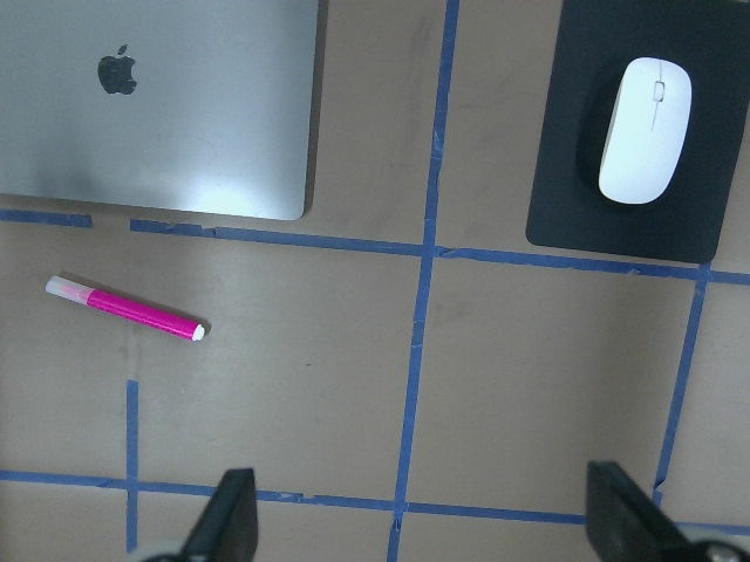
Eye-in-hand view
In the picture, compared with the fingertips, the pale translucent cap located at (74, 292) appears higher.
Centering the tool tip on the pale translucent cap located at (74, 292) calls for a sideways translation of 10.6 inches to the left.
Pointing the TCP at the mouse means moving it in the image up.
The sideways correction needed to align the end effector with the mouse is 7.8 inches to the right.
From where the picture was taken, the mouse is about 16.4 inches away.
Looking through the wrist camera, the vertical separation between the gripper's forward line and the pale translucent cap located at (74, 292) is 0.8 inches up.
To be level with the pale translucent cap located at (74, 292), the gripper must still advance 11.8 inches.
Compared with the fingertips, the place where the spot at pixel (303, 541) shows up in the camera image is lower.
